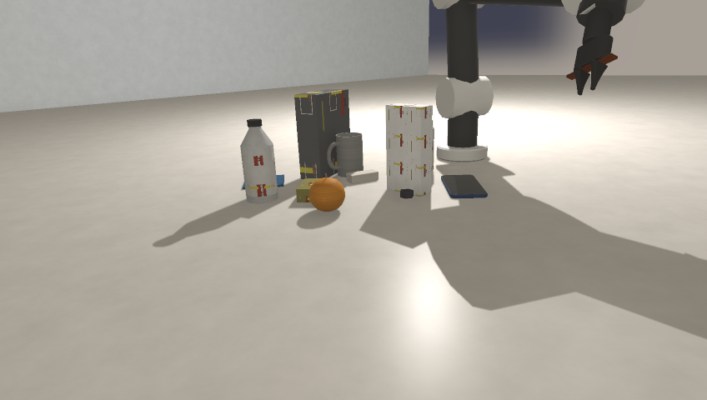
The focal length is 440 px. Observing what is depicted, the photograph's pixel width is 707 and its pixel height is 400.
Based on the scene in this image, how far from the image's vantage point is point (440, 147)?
125.5 cm

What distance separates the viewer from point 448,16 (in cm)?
118.0

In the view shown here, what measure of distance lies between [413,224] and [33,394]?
570 mm

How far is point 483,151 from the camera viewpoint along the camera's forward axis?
4.021 ft

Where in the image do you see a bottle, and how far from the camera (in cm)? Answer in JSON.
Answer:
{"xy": [258, 164], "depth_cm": 91.3}

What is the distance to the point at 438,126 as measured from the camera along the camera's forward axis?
1838 millimetres

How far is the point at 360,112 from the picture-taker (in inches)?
94.83

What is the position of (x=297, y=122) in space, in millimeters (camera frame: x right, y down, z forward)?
(-136, -189, 1073)

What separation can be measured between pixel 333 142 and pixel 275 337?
671 millimetres

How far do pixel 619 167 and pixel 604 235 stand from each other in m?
0.486

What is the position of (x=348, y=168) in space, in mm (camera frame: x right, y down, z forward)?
(-14, -78, 1107)

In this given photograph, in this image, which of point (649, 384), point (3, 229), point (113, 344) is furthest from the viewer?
point (3, 229)

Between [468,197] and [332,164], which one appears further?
[332,164]

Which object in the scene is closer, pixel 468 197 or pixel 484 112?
pixel 468 197

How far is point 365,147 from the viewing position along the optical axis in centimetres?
147.8

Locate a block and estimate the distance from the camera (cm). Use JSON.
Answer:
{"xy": [362, 176], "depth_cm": 106.1}

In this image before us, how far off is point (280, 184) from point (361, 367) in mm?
680

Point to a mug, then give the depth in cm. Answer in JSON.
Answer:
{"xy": [347, 153], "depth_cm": 109.6}

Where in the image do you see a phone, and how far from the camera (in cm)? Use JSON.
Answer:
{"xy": [463, 187], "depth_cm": 96.8}

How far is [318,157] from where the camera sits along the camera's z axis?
1.074 m

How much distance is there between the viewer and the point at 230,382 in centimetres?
42.0
